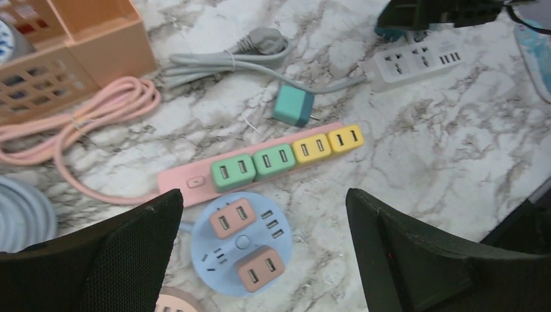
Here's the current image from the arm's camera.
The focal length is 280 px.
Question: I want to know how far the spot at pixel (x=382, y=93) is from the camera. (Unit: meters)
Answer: Around 0.415 meters

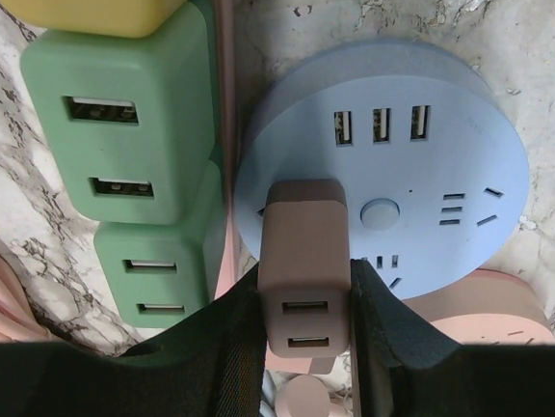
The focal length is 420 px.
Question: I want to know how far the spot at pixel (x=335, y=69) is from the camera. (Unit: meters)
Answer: Around 0.125 meters

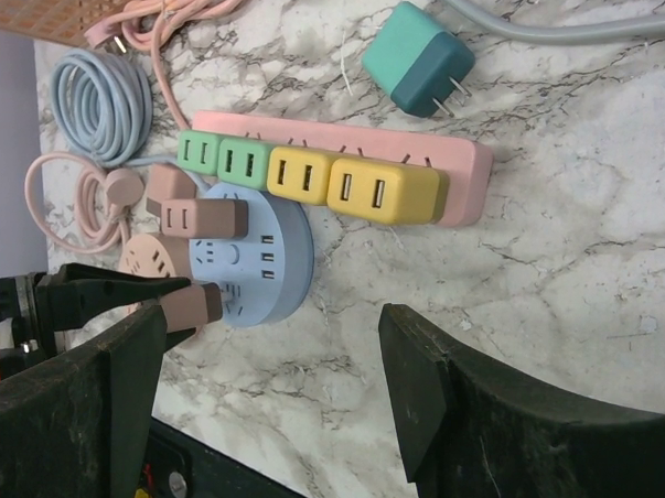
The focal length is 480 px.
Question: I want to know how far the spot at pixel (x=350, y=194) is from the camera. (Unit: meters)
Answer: Around 0.221 meters

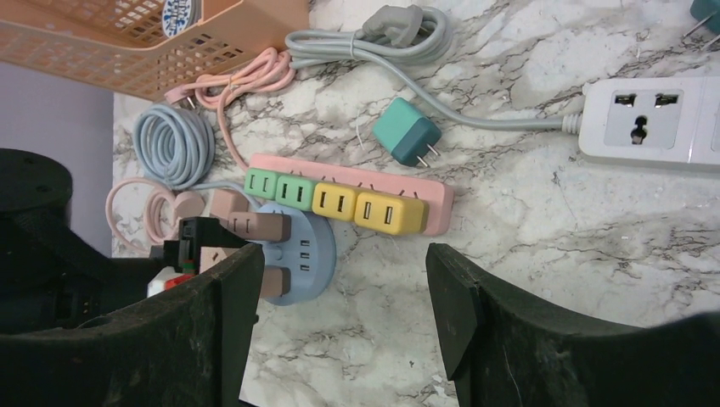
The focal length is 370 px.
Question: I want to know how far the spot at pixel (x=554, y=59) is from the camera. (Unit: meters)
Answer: Around 0.268 meters

